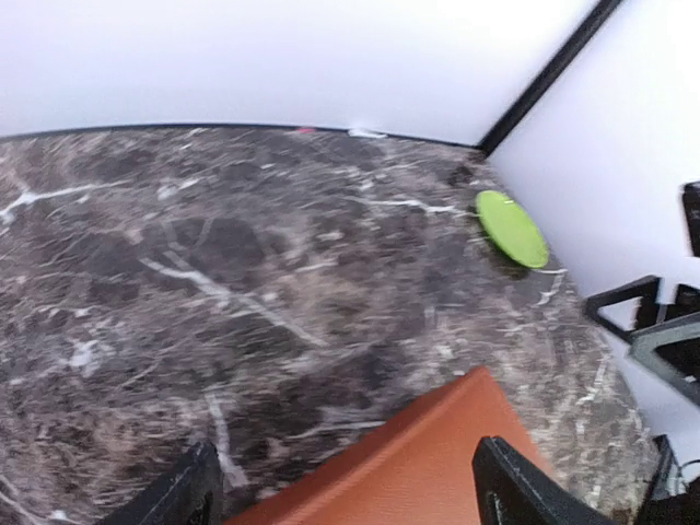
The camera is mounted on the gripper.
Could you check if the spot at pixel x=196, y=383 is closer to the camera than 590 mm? yep
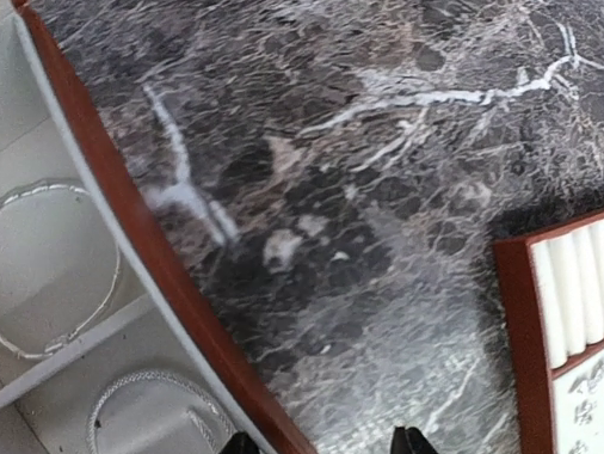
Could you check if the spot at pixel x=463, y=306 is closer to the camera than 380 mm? yep
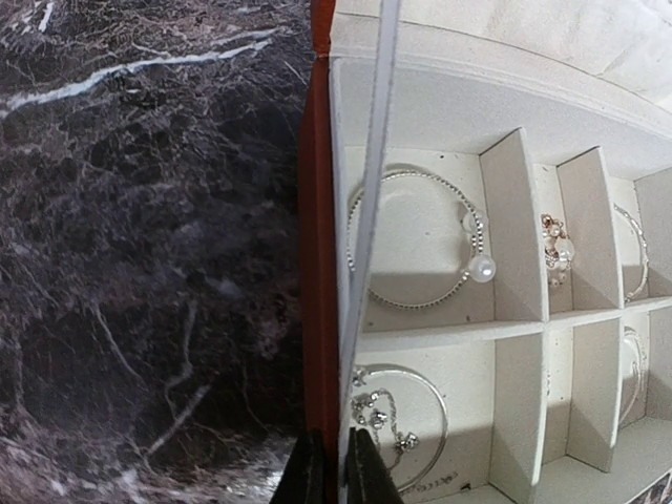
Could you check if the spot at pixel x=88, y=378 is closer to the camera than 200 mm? yep
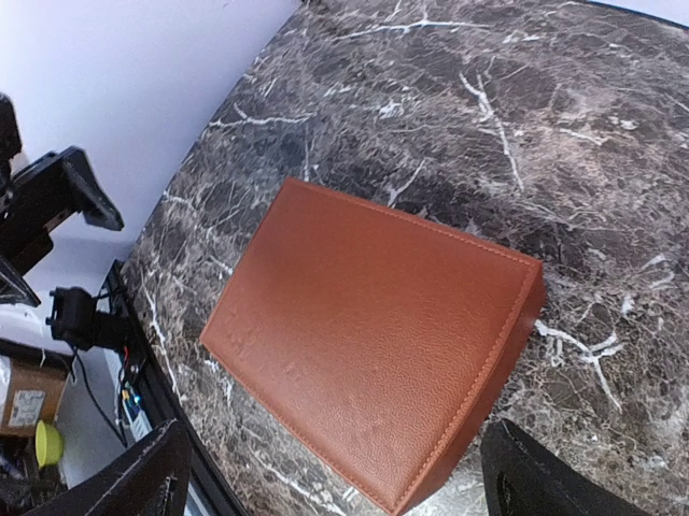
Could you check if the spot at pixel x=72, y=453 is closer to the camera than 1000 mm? yep
